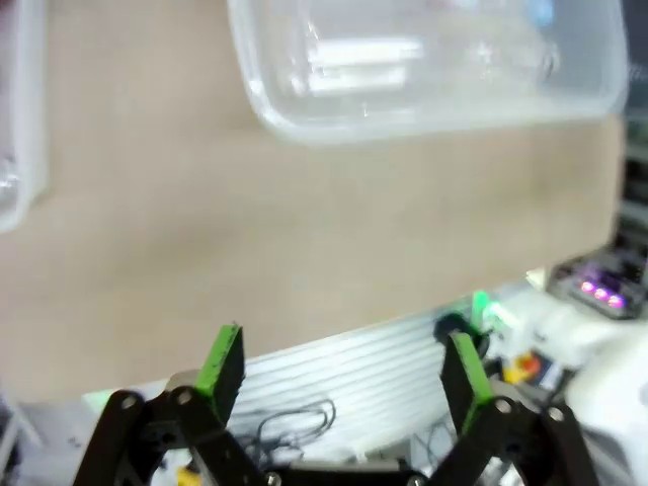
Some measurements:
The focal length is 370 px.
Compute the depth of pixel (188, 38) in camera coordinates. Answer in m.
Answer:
0.331
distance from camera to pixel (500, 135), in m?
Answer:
0.481
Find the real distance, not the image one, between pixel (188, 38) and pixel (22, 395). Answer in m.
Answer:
0.553
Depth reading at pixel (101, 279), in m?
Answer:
0.386
